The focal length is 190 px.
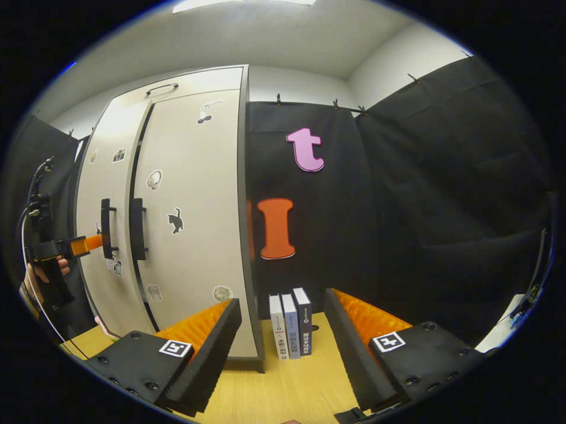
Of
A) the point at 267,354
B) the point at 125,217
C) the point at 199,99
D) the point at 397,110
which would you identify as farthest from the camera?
the point at 397,110

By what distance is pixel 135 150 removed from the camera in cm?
34.0

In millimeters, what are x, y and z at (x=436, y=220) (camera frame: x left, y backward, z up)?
(-716, -666, -39)

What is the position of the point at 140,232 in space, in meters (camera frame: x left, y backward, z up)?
(0.301, -0.316, -0.047)

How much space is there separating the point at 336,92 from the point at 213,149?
6.493ft

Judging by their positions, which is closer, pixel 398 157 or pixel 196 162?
pixel 196 162

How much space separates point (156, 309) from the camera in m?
0.329

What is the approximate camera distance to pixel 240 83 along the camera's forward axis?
41.7cm

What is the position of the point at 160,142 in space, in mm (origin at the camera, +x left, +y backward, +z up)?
(296, -362, 195)

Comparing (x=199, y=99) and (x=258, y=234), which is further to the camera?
(x=258, y=234)

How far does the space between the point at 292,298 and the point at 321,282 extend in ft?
1.102

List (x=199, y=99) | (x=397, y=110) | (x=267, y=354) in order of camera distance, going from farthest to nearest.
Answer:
(x=397, y=110), (x=267, y=354), (x=199, y=99)

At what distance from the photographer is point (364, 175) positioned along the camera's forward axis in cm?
98.8

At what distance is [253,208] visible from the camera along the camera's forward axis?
881 millimetres

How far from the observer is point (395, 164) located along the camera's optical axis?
0.864 metres

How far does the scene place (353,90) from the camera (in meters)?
1.689

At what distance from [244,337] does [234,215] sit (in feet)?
1.111

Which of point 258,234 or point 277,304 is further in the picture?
point 258,234

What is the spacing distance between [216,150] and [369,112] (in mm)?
1129

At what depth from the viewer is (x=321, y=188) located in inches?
37.26

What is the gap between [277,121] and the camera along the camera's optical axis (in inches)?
38.08

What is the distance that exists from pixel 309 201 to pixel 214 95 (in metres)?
0.690

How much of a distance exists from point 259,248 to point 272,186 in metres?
0.342
